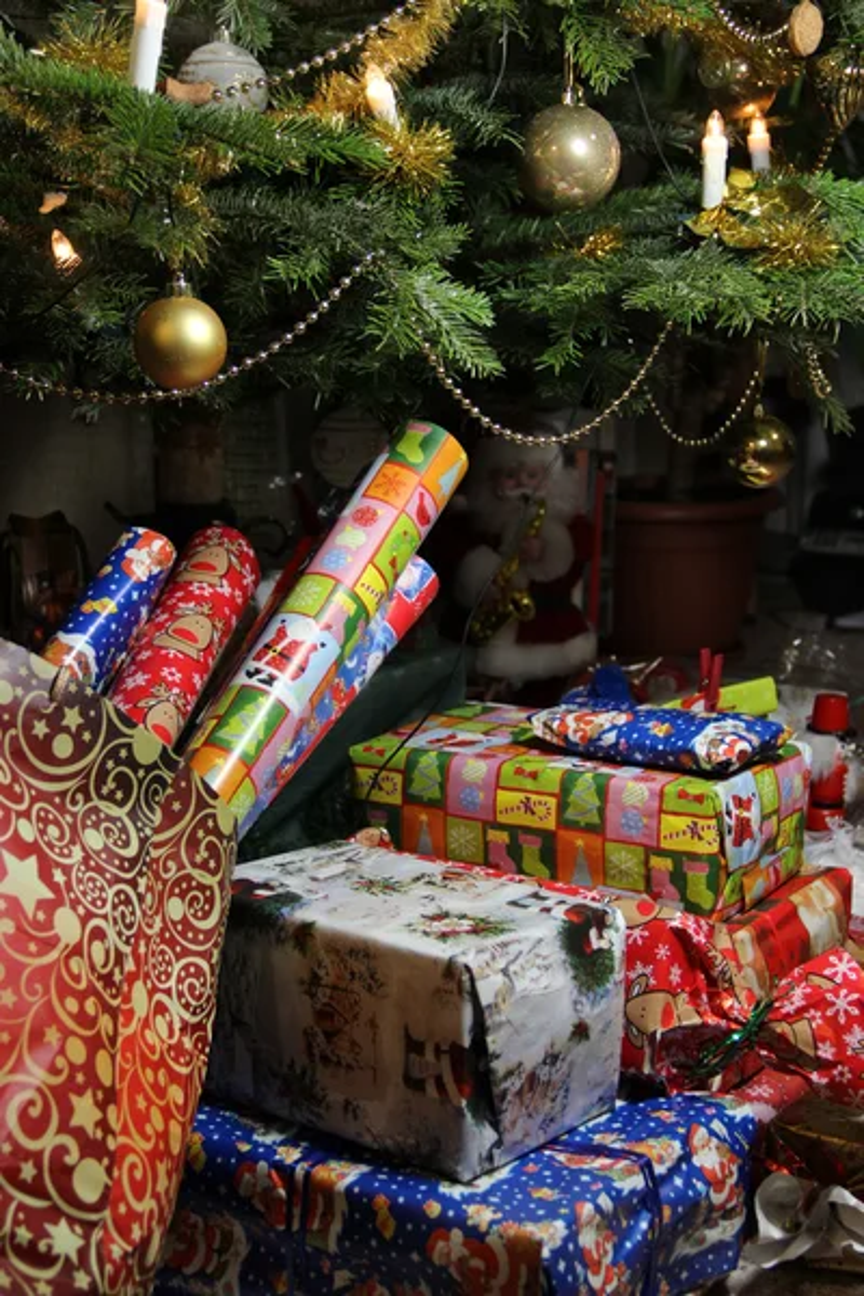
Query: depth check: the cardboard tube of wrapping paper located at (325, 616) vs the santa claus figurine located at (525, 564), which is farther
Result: the santa claus figurine
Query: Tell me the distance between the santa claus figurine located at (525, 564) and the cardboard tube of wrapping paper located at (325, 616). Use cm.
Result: 68.5 cm
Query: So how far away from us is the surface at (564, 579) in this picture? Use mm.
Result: 2480 mm
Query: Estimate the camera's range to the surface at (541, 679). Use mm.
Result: 2454 mm
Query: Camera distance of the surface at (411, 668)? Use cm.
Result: 210.1 cm
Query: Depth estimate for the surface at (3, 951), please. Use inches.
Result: 54.0 in
